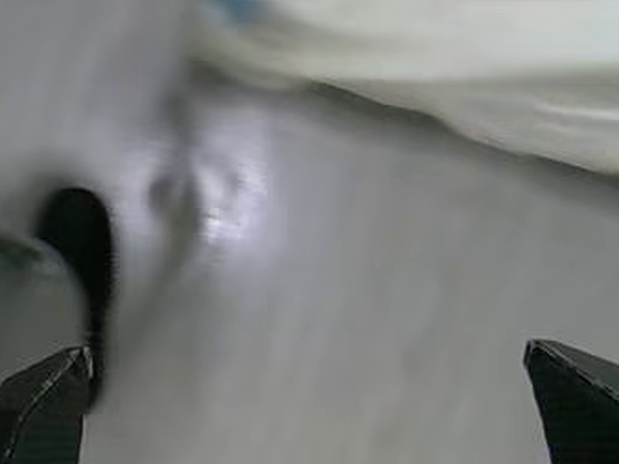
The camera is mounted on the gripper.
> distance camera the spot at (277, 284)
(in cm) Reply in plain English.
The camera is 61.2 centimeters from the spot at (277, 284).
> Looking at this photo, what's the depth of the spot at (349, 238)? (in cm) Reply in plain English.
Approximately 61.7 centimeters.
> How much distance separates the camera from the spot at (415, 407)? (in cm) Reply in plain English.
Its depth is about 64.2 centimeters.
